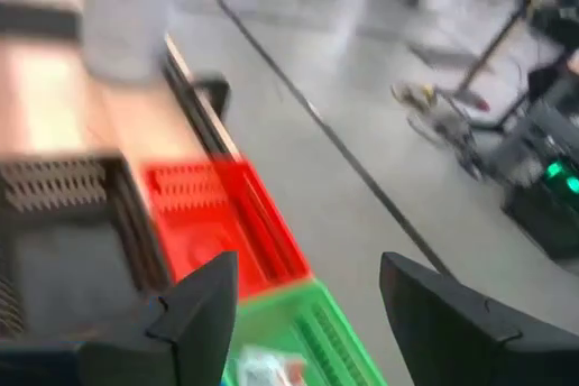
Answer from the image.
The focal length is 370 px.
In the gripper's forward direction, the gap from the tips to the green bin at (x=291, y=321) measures 17.9 cm.
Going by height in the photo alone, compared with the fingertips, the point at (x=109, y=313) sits lower.
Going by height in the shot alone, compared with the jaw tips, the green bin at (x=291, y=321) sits lower.
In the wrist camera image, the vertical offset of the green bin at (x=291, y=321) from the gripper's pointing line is 16.3 cm down.
